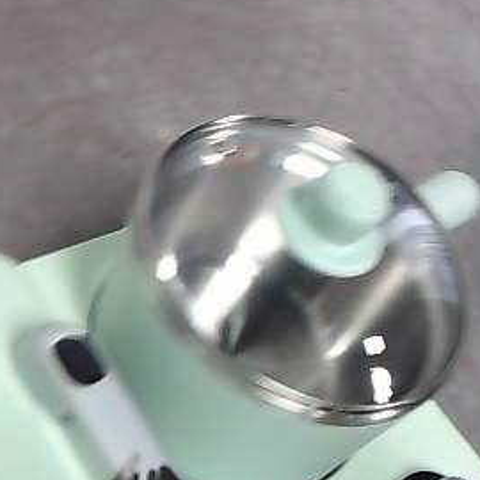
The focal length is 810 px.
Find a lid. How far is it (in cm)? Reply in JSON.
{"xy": [296, 260], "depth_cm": 32.7}
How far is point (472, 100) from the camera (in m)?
0.729
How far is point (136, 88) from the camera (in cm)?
60.3
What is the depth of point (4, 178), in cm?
51.3
